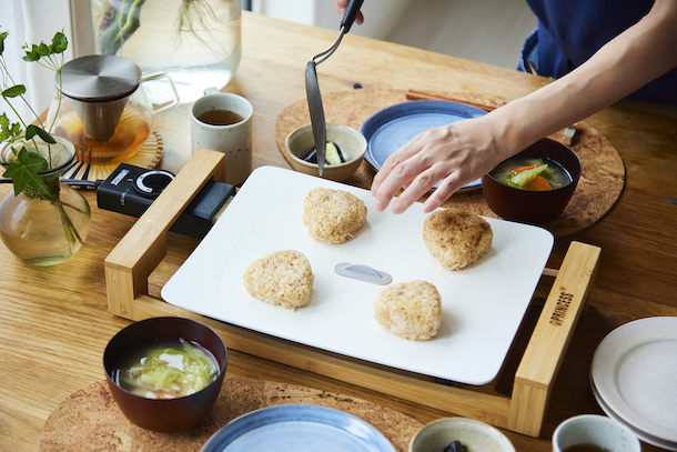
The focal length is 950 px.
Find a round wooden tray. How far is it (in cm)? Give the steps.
Location: (585, 146)
Opposite edges: (285, 109), (622, 189)
Span in the image = sqrt((622 - 285)**2 + (189 - 109)**2) = 346 px
Actual span ~ 42.6 cm
Depth = focal length * actual span / span in the image = 950 * 42.6 / 346 = 117.0 cm
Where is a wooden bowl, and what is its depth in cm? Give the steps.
Location: (164, 407)
Opposite edges: (160, 318), (169, 431)
Span in the image = sqrt((169 - 160)**2 + (431 - 318)**2) = 113 px
Actual span ~ 9.8 cm
Depth = focal length * actual span / span in the image = 950 * 9.8 / 113 = 82.4 cm
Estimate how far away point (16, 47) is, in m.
1.392
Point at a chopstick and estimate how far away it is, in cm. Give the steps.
Location: (464, 102)
Opposite edges: (408, 91), (584, 129)
Span in the image = sqrt((584 - 408)**2 + (129 - 91)**2) = 180 px
Actual span ~ 23.9 cm
Depth = focal length * actual span / span in the image = 950 * 23.9 / 180 = 126.1 cm
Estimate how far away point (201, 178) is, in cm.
102.1
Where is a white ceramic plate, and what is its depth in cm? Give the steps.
Location: (352, 300)
Opposite edges: (192, 253), (525, 310)
Span in the image = sqrt((525 - 192)**2 + (310 - 253)**2) = 338 px
Actual span ~ 32.6 cm
Depth = focal length * actual span / span in the image = 950 * 32.6 / 338 = 91.6 cm
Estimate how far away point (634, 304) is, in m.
0.988
